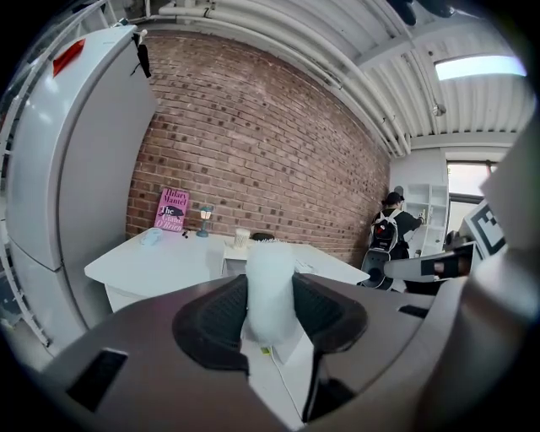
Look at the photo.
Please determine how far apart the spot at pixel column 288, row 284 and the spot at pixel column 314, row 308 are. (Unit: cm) 3.0 cm
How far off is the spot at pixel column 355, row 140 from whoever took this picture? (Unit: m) 1.345 m
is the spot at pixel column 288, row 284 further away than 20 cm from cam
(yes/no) no
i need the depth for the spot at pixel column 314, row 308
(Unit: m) 0.064 m
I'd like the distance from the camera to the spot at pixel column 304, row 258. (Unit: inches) 29.2 in
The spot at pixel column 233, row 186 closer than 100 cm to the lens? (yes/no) yes
